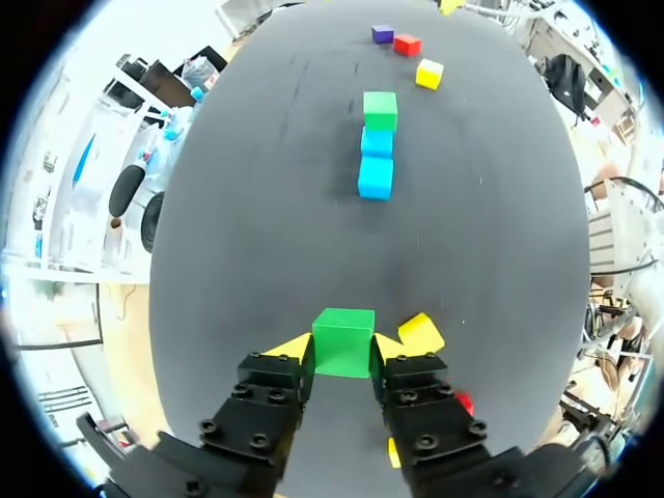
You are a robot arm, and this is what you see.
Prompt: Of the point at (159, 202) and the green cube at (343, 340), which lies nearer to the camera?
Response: the green cube at (343, 340)

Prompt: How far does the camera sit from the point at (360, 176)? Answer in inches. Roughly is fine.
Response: 7 in

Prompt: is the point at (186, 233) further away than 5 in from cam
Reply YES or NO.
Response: YES

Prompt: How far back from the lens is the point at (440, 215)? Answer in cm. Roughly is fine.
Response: 20 cm

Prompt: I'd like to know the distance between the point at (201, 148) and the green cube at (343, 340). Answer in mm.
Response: 344 mm

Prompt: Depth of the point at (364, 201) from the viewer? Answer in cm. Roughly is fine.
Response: 22 cm

